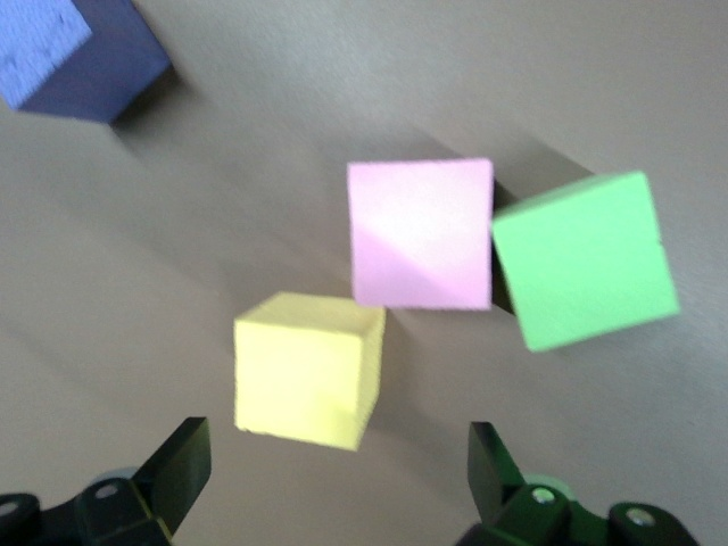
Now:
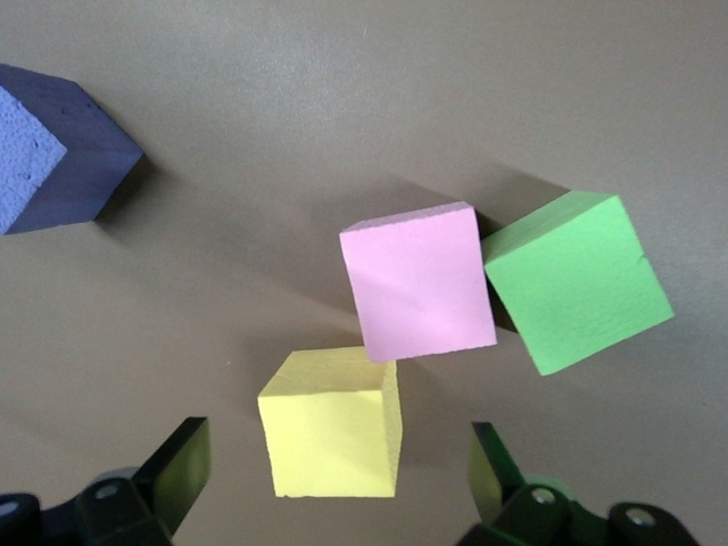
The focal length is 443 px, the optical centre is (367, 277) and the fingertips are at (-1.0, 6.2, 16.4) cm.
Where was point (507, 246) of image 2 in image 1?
[520, 209]
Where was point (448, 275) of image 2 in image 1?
[453, 229]
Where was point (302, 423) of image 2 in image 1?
[275, 357]
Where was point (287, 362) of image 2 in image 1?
[273, 298]
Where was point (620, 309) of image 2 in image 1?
[623, 295]
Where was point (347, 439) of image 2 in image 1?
[319, 383]
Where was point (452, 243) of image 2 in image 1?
[463, 195]
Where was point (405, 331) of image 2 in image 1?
[399, 277]
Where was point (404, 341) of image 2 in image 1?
[396, 287]
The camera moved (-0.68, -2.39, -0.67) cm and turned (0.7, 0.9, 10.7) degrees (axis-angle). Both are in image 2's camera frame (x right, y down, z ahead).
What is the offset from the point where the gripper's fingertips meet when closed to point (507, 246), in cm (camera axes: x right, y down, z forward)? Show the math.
Same point in image 1: (520, 209)
Lens distortion: small
Corrected for the turn = (520, 209) rotated by (-0.7, -0.9, -10.7) degrees = (497, 188)
Disparity in y = 188 − 246 = -58 px
Pixels from centre = 188 − 277 = -89 px
Depth = (focal length × move down − pixels from centre × move ahead) ÷ disparity = (443 × (-2.39) − (-89) × (-0.67)) ÷ (-58) = (-1058.77 − 59.63) ÷ (-58) = -1118.4 ÷ (-58) = 19.3 cm
Right of the camera = (x − centre x) × depth ÷ focal length = (507 − 367) × 19.3 ÷ 443 = 6.1 cm
Down from the camera = (y − centre y) × depth ÷ focal length = (246 − 277) × 19.3 ÷ 443 = -1.4 cm
From the fingertips = (right, down, depth) − fingertips = (6.1, -1.4, 19.3) − (-1.0, 6.2, 16.4) = (7.1, -7.6, 2.9) cm
Would closing now pinch that exact spot? no
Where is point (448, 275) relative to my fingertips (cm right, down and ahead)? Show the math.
Same point in image 1: (453, 229)
Lens distortion: small
Corrected for the turn = (453, 229) rotated by (-0.7, -0.9, -10.7) degrees = (436, 220)
Disparity in y = 220 − 275 = -55 px
Pixels from centre = 220 − 277 = -57 px
Depth = (focal length × move down − pixels from centre × move ahead) ÷ disparity = (443 × (-2.39) − (-57) × (-0.67)) ÷ (-55) = (-1058.77 − 38.19) ÷ (-55) = -1096.96 ÷ (-55) = 19.9 cm
Right of the camera = (x − centre x) × depth ÷ focal length = (448 − 367) × 19.9 ÷ 443 = 3.6 cm
Down from the camera = (y − centre y) × depth ÷ focal length = (275 − 277) × 19.9 ÷ 443 = -0.1 cm
From the fingertips = (right, down, depth) − fingertips = (3.6, -0.1, 19.9) − (-1.0, 6.2, 16.4) = (4.6, -6.3, 3.5) cm
Would closing now pinch that exact spot? no
